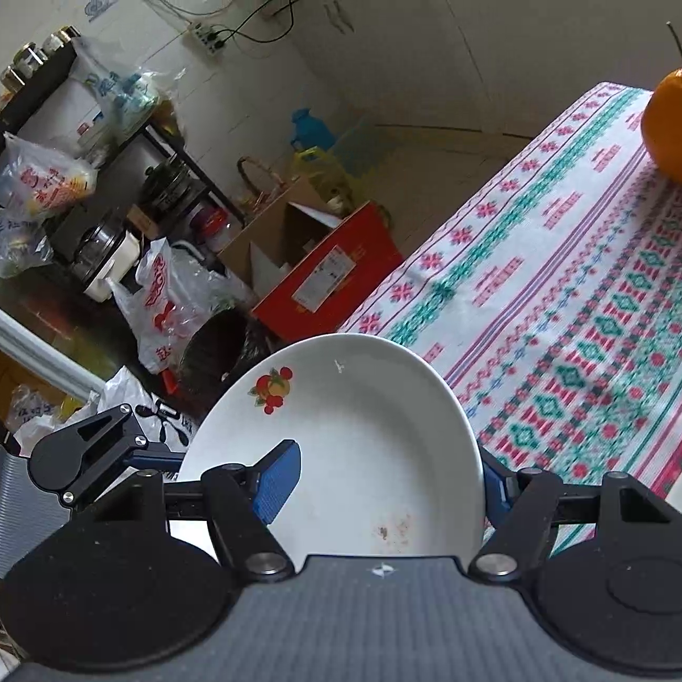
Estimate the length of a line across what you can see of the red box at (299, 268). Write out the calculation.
Actual size ≈ 29.7 cm
Endpoints: (254, 315), (365, 203)
Apparent size = √((365 - 254)² + (315 - 203)²) = 158 px
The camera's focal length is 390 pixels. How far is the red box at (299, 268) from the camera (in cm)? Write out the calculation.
Distance = focal length × actual size / apparent size = 390 × 29.7 / 158 = 73.3 cm
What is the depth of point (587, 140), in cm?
23.9
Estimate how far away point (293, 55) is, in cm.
125.5
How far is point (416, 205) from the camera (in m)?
1.230
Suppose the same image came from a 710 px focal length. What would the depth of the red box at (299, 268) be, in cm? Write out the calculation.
Distance = focal length × actual size / apparent size = 710 × 29.7 / 158 = 133.5 cm
